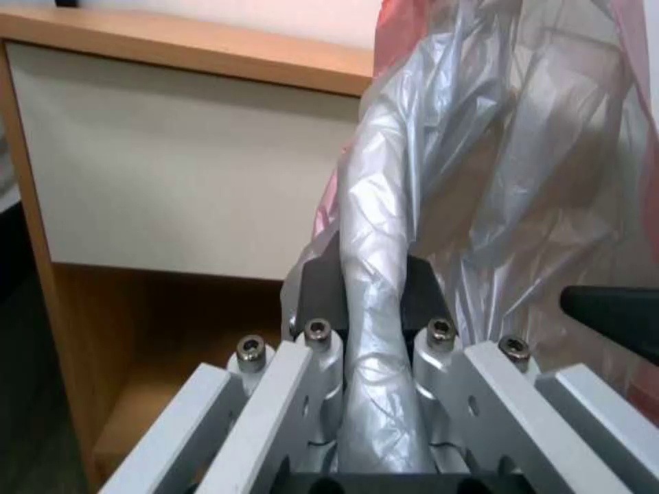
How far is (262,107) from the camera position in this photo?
0.933ft

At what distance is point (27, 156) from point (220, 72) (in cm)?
17.9

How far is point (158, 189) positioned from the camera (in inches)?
11.89

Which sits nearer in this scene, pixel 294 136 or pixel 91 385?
pixel 294 136

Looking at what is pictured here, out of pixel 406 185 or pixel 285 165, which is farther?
pixel 285 165

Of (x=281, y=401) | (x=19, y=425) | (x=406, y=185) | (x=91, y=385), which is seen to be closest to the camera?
(x=281, y=401)

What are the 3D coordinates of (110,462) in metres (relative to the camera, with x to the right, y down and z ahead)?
(-0.286, 0.211, 0.432)

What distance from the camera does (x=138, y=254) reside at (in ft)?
1.060

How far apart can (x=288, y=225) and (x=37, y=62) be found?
21.8 centimetres

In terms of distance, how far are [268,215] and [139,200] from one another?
0.382ft

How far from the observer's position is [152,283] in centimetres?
57.1

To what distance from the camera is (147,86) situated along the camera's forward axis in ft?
0.885

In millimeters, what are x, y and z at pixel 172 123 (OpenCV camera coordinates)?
(-133, -79, 282)

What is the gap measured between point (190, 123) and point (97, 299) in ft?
0.777

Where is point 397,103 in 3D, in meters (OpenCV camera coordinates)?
(0.025, -0.039, 0.123)

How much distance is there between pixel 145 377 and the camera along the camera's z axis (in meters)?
0.504

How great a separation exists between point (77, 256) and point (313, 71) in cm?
26.0

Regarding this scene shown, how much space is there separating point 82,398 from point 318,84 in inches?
15.08

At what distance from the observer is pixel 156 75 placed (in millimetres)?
267

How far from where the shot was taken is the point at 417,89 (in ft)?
0.410

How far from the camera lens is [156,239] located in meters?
0.319

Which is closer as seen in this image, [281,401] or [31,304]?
[281,401]

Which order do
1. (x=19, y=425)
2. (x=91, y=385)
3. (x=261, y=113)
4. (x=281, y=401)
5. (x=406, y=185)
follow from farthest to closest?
(x=19, y=425)
(x=91, y=385)
(x=261, y=113)
(x=406, y=185)
(x=281, y=401)
